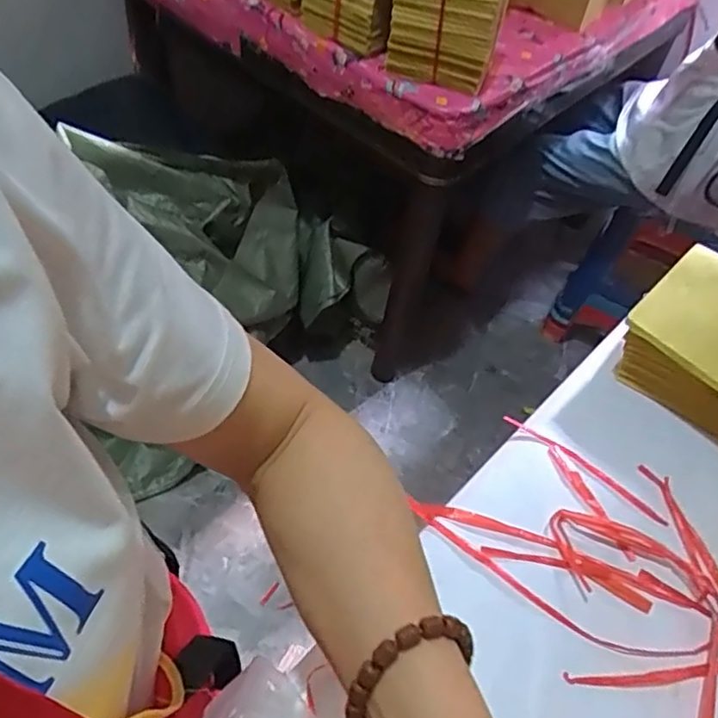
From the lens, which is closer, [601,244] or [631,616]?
[631,616]

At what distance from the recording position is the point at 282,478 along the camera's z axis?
0.30m

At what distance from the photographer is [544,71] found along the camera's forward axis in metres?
1.15

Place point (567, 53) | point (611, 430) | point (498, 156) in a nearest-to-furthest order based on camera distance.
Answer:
point (611, 430) < point (567, 53) < point (498, 156)

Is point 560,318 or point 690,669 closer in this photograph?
point 690,669

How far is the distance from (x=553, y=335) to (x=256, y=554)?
104.8 centimetres

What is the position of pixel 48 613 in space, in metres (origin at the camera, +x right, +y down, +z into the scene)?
(-0.093, 0.076, 0.188)

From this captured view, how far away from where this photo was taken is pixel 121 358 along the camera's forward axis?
0.23 m

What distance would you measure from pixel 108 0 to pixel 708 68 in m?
1.48

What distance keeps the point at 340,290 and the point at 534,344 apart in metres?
0.66

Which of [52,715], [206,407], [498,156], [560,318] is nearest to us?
[52,715]

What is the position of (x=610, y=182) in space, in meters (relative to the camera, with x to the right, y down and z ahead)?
(0.543, -0.379, 1.367)

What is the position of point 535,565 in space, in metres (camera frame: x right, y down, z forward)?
(0.140, 0.164, 0.501)

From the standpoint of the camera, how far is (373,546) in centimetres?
27.7

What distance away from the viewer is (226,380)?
0.872ft

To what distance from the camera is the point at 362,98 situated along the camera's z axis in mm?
1137

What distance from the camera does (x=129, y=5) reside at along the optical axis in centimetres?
169.6

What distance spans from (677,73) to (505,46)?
0.41 meters

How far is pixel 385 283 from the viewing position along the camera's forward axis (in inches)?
60.05

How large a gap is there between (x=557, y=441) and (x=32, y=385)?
1.583 ft

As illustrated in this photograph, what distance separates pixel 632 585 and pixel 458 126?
31.63 inches

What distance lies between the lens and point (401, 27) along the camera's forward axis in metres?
1.02

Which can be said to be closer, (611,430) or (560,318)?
(611,430)
